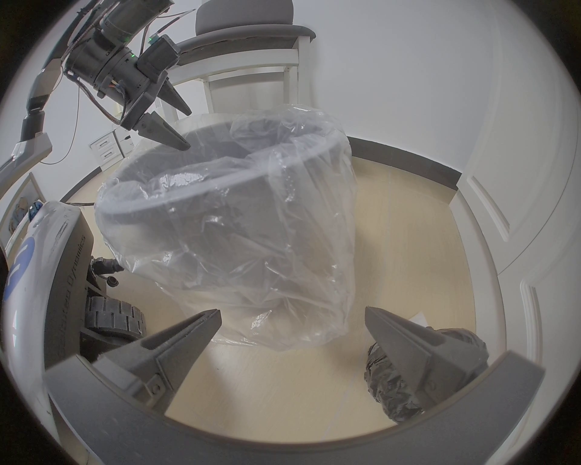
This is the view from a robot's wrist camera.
Q: Tell me the distance from the viewpoint to the spot at pixel (x=362, y=223).
A: About 38 cm
Q: What depth would a depth sensor at the camera report for the spot at pixel (x=403, y=302)?
A: About 24 cm
Q: Pick the farther one: the spot at pixel (x=395, y=261) or the spot at pixel (x=361, y=134).
A: The spot at pixel (x=361, y=134)
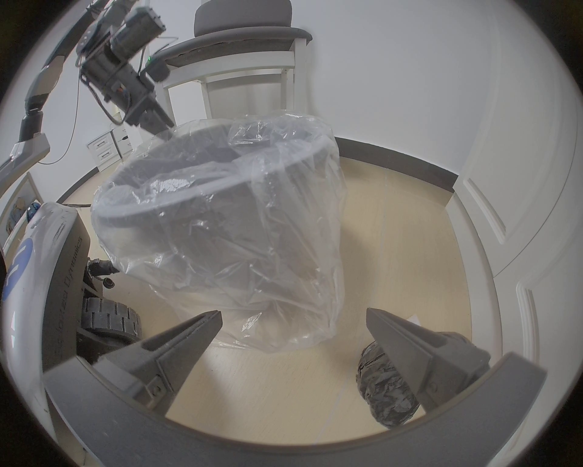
Q: Tell me the distance from the viewpoint to the spot at pixel (x=226, y=97).
A: About 58 cm
Q: What depth would a depth sensor at the camera report for the spot at pixel (x=383, y=155)?
A: About 64 cm
Q: Pick the farther one: the spot at pixel (x=378, y=207) or the spot at pixel (x=252, y=340).
A: The spot at pixel (x=378, y=207)
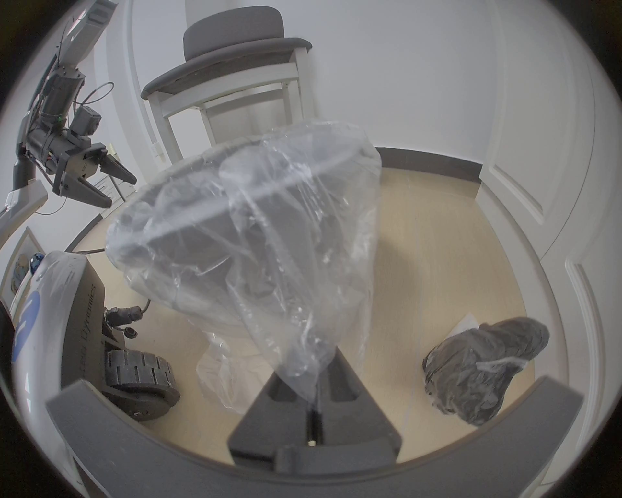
Q: Tell me the distance from the viewpoint to the spot at pixel (x=400, y=237).
A: About 37 cm
Q: What depth would a depth sensor at the camera report for the spot at pixel (x=373, y=108)?
A: About 55 cm
Q: Pick the farther one: the spot at pixel (x=379, y=278) or the spot at pixel (x=307, y=97).
A: The spot at pixel (x=307, y=97)
